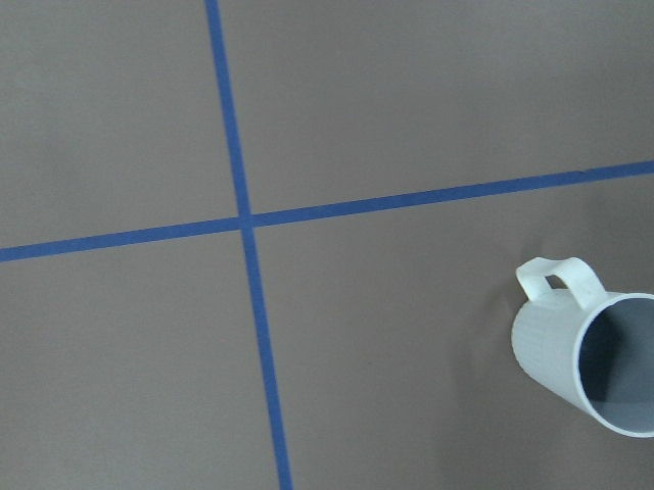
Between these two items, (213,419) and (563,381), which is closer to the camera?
(563,381)

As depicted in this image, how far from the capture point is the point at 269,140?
14.48 inches

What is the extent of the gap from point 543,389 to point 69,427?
14.32 inches

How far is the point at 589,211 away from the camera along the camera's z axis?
371mm

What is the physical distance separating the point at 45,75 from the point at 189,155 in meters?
0.128

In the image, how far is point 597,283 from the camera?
0.922 feet

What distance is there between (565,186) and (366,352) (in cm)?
20.3

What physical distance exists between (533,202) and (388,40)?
0.558 ft

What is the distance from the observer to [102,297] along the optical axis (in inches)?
14.29

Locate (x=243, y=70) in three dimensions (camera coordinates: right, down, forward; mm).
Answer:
(-65, -137, 369)

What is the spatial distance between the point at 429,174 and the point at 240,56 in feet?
0.567

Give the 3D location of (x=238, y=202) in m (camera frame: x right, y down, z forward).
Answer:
(-0.069, -0.035, 0.366)

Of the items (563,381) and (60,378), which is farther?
(60,378)

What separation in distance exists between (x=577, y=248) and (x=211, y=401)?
0.307 meters

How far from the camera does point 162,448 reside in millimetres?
361

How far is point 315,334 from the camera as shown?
36.5 cm

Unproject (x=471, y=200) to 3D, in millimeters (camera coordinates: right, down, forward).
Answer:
(112, -37, 370)

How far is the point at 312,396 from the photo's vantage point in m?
0.364

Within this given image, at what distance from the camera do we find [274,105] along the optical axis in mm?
369

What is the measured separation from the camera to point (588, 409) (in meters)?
0.278

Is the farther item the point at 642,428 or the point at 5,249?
the point at 5,249
